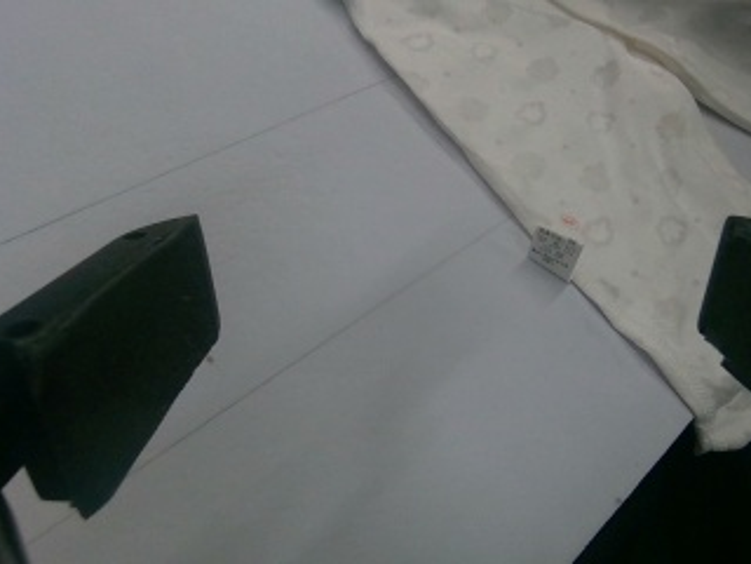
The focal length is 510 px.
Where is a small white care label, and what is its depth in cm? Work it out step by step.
Location: (555, 252)
Edge pixels: (532, 244), (576, 262)
Span in the image = √((576 − 532)² + (262 − 244)²) = 48 px
Physical span ≈ 1.8 cm
Distance = focal length × physical span / span in the image = 510 × 1.8 / 48 = 19.1 cm
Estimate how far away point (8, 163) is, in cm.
18.6
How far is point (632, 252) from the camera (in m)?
0.222
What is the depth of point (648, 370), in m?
0.200
